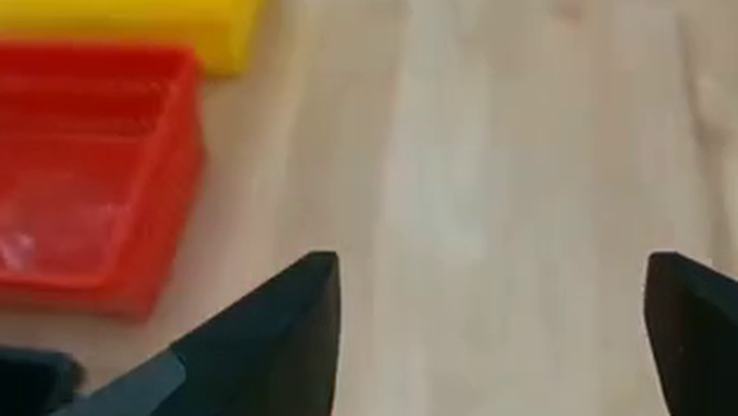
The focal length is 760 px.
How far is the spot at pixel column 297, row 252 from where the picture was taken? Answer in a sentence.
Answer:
The estimated depth of the spot at pixel column 297, row 252 from the camera is 0.334 metres.
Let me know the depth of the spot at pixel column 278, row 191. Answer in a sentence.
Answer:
Seen from the camera, the spot at pixel column 278, row 191 lies at a depth of 0.352 metres.
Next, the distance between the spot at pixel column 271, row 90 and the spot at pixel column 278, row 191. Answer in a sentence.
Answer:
Between the spot at pixel column 271, row 90 and the spot at pixel column 278, row 191, the distance is 0.062 metres.
